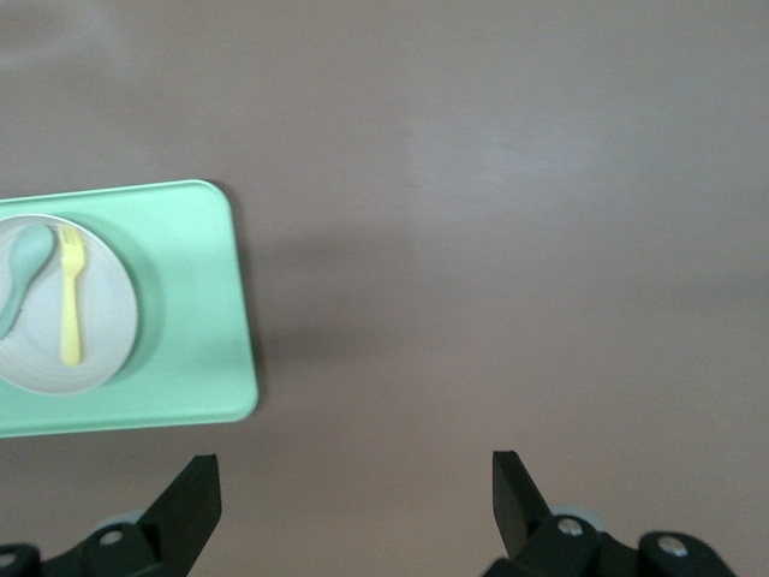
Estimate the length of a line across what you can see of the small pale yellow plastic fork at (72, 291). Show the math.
True span ≈ 15.6 cm
Opposite edges: (71, 225), (74, 365)
Span in the image = √((74 - 71)² + (365 - 225)²) = 140 px
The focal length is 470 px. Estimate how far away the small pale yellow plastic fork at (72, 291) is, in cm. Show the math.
Distance from the camera = focal length × true span / span in the image = 470 × 15.6 / 140 = 52.4 cm
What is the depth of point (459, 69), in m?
0.451
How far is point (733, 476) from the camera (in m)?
0.513
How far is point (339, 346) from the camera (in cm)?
50.8
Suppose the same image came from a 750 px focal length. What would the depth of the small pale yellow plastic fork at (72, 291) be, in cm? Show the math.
Distance from the camera = focal length × true span / span in the image = 750 × 15.6 / 140 = 83.6 cm
